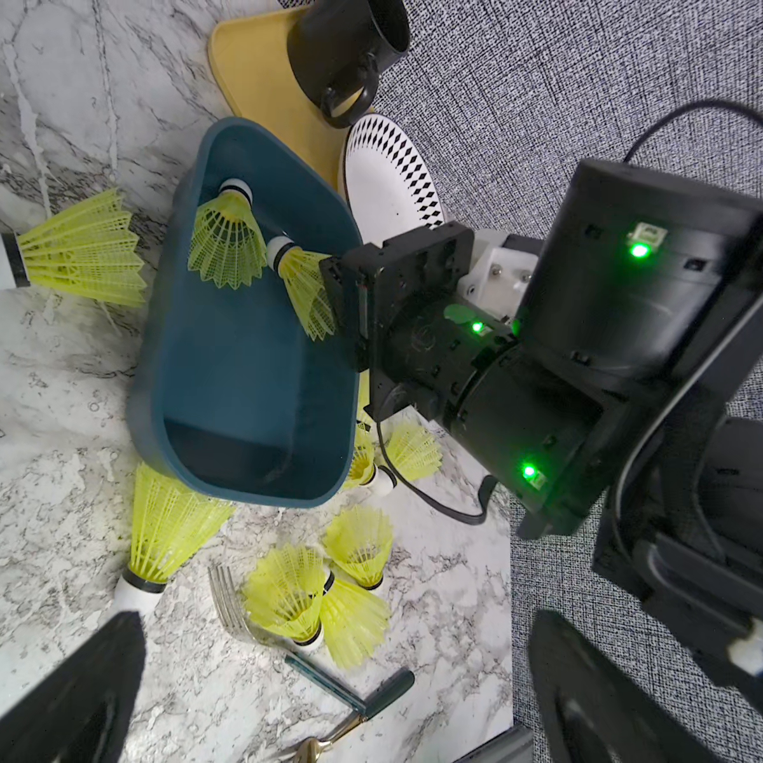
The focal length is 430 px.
Estimate the distance between the camera and the teal storage box near (242, 401). Report lengths in m.
approx. 0.338m
In image terms, is the teal storage box near (242, 401) left of the end effector? (Y/N)
Y
How much reach is still needed along the approach axis to get level with the corner shuttlecock near (178, 517), in m?
approx. 0.122m
left or right for the silver fork near (238, 626)
left
what is distance of the silver fork near (238, 626) to the camera
Report lengths in m.
approx. 0.314m
Could you work out how far sideways the hand has to go to line up with the corner shuttlecock near (178, 517), in m?
0.084m to the left
